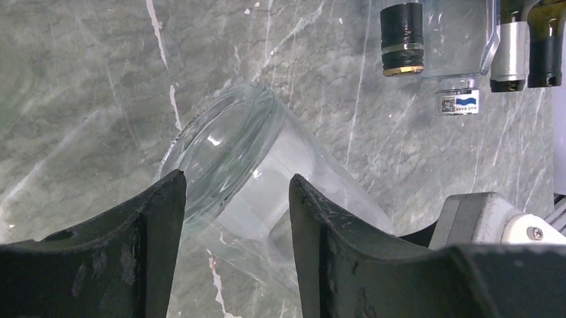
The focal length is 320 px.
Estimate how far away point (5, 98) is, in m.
0.171
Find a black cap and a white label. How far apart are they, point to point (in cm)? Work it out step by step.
Black cap: pixel (402, 16), depth ≈ 23.1 cm
White label: pixel (455, 104), depth ≈ 27.5 cm
Difference across the image ≈ 8.9 cm
Depth difference = 27.5 − 23.1 = 4.4 cm
Straight-line distance = √(difference across the image² + depth difference²) = √(8.9² + 4.4²) = 9.9 cm
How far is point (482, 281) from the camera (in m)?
0.035
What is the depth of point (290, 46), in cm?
25.7
